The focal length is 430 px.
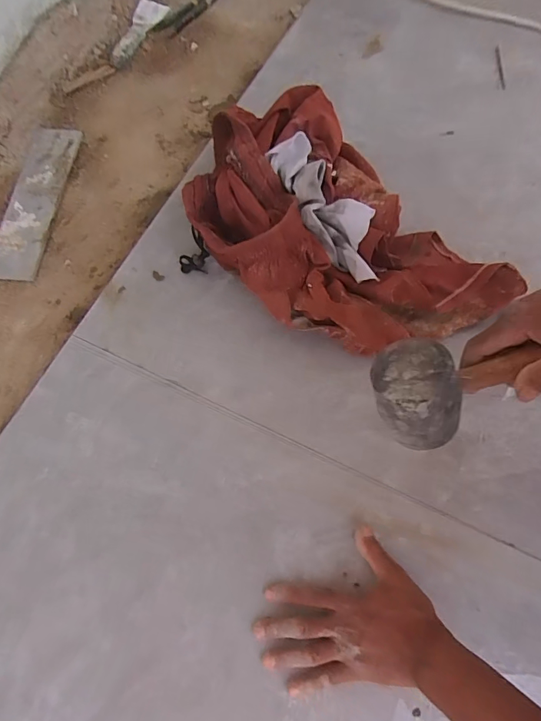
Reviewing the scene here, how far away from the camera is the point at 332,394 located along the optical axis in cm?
53.8

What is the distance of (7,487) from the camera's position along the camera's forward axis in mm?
480

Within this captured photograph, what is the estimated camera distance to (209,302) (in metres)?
0.59

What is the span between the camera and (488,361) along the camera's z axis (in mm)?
377

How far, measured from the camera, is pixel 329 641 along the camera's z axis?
404 mm

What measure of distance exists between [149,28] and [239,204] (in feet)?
1.90

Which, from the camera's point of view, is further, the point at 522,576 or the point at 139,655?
the point at 522,576

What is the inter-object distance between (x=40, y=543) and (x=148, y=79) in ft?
2.71

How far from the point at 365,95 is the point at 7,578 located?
859 millimetres

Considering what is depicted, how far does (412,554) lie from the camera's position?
45.6cm

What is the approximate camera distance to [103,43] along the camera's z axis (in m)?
0.88

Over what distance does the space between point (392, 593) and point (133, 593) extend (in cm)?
26.8

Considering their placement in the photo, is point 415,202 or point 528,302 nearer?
point 528,302

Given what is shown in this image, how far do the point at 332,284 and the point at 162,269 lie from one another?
0.783ft

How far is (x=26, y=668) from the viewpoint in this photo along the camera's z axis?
1.343ft

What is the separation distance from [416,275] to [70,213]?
21.47 inches

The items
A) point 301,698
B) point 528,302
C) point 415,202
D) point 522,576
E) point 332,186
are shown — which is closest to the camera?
point 528,302

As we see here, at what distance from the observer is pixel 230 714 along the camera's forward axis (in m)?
0.39

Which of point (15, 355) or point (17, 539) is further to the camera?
point (15, 355)

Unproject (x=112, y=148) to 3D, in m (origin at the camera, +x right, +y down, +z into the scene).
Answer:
(-0.275, -0.365, 0.776)

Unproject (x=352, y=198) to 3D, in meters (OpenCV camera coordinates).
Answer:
(0.100, -0.197, 0.561)

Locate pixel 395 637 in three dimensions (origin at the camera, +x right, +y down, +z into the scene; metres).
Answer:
(0.117, 0.260, 0.393)

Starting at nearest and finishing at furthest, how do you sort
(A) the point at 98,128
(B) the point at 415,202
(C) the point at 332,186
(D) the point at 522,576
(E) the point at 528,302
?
1. (E) the point at 528,302
2. (D) the point at 522,576
3. (C) the point at 332,186
4. (B) the point at 415,202
5. (A) the point at 98,128
